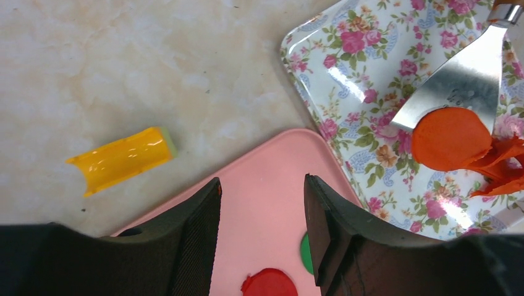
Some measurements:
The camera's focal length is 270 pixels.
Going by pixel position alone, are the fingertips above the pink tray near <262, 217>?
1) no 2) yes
2
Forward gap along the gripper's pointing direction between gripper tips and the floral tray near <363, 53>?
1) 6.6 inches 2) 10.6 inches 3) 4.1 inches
1
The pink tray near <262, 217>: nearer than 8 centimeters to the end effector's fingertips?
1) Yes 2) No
2
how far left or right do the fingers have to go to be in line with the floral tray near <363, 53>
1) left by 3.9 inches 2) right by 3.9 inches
2
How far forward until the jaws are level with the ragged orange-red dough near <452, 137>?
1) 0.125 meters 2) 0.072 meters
2
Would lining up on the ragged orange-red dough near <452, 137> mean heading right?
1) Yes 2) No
1
